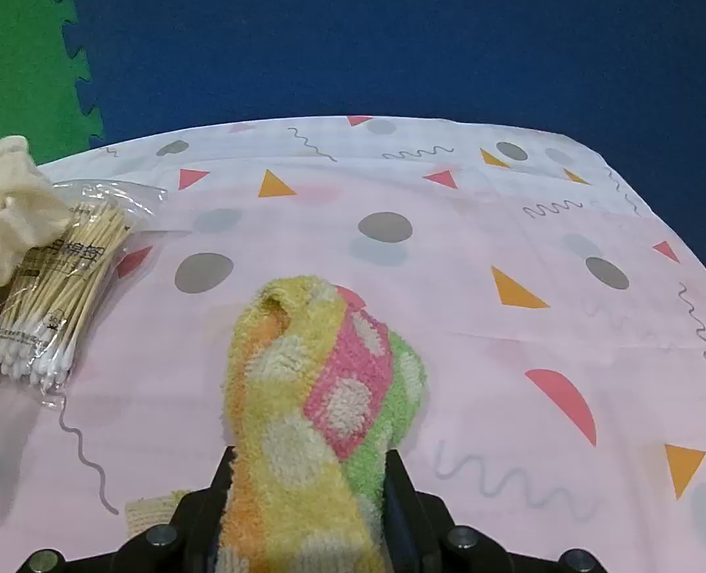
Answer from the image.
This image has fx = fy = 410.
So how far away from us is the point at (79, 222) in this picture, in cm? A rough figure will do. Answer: 17
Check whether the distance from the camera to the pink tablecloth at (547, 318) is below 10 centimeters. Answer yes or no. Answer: no
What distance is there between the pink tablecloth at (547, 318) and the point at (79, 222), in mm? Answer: 234
